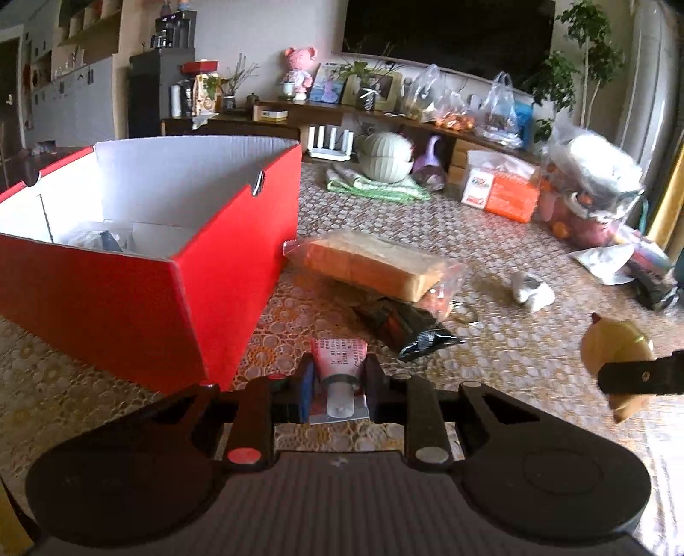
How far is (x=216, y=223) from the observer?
13.6 centimetres

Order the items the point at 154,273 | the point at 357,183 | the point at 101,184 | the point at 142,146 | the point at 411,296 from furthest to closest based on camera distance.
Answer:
the point at 357,183, the point at 101,184, the point at 142,146, the point at 411,296, the point at 154,273

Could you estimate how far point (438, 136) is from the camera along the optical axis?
1.451m

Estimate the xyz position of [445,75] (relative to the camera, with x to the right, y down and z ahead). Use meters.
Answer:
(0.598, -1.169, 1.437)

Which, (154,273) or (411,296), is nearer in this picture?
(154,273)

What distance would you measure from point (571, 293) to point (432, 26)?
67.22 inches

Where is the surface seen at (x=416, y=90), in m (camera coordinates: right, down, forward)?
(0.392, -0.985, 1.371)

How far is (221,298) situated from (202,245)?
0.039 metres

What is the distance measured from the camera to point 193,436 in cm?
6.5

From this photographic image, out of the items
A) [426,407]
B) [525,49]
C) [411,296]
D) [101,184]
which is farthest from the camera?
[525,49]

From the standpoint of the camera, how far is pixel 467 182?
47.5cm

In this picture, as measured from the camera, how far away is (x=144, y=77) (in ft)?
5.502

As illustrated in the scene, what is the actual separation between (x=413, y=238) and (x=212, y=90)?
7.163 feet

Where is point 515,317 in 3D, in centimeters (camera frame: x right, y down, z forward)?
(17.1, 3.1, 27.4)

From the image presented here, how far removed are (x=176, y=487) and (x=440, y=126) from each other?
1.740 m

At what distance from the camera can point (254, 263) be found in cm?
20.2

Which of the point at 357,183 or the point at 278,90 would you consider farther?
the point at 278,90

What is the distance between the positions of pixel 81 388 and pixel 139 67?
2.615 meters

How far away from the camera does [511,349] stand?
23.8 centimetres

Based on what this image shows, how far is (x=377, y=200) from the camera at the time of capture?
458mm

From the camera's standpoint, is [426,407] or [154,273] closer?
[426,407]

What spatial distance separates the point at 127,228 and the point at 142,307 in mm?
269

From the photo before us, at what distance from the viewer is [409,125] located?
5.013ft
